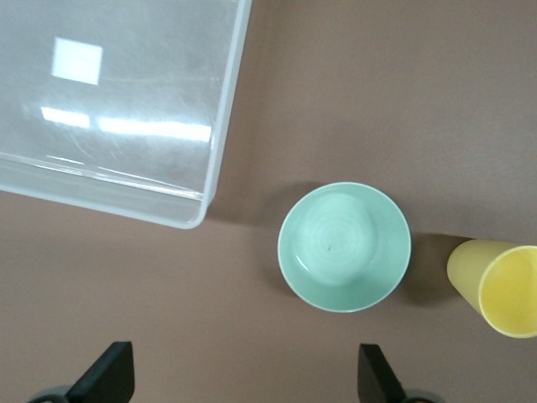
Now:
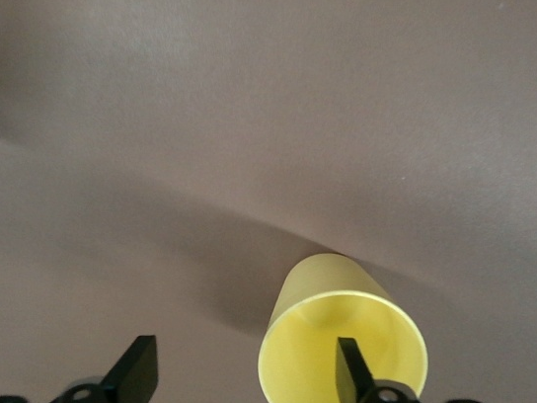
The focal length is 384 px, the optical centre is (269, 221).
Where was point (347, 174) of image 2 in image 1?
[468, 192]
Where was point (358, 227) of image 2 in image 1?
[482, 222]
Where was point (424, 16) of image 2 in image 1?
[489, 94]
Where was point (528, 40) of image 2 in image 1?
out of view
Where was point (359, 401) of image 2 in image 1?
on the gripper
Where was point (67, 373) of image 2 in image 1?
[313, 371]
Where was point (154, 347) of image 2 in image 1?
on the gripper
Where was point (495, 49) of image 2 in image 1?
[533, 102]
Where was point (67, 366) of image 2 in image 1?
[313, 366]
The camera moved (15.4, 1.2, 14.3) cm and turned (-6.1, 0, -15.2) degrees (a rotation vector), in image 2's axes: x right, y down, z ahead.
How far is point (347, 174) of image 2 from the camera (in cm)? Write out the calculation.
Same point in image 1: (468, 192)
Lens distortion: small
Corrected for the turn = (468, 192) rotated by (6.1, 0, 15.2) degrees = (475, 205)
Disparity in x = 475 - 347 = 128 px
Pixels from centre = 475 - 269 = 206 px
Depth = (focal length * move right - pixels from centre * move ahead) / disparity = (384 * 15.4 - 206 * 14.3) / 128 = (5913.6 - 2945.8) / 128 = 2967.8 / 128 = 23.2 cm
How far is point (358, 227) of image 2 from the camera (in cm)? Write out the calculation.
Same point in image 1: (482, 222)
Lens distortion: small
Corrected for the turn = (482, 222) rotated by (6.1, 0, 15.2) degrees = (479, 237)
Disparity in x = 479 - 358 = 121 px
Pixels from centre = 479 - 269 = 210 px
Depth = (focal length * move right - pixels from centre * move ahead) / disparity = (384 * 15.4 - 210 * 14.3) / 121 = (5913.6 - 3003) / 121 = 2910.6 / 121 = 24.1 cm
